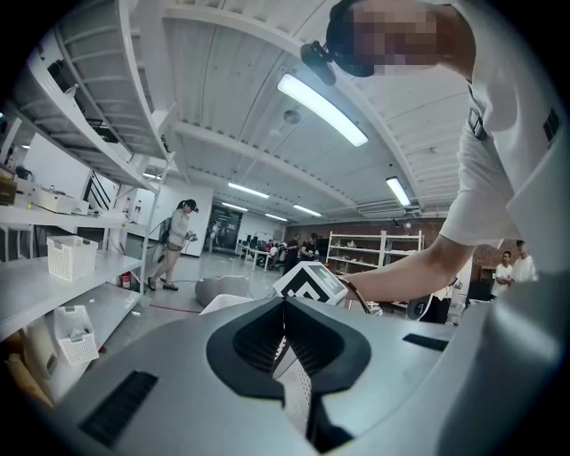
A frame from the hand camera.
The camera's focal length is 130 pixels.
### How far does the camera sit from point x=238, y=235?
Depth: 5.46 m.

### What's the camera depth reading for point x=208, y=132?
Around 2.06 m.

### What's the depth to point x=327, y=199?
The depth is 4.44 m.

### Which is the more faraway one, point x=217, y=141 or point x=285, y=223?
Farther: point x=285, y=223

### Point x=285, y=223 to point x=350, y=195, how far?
Somewhere around 3.22 m.

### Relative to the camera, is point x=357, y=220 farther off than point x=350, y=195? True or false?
True

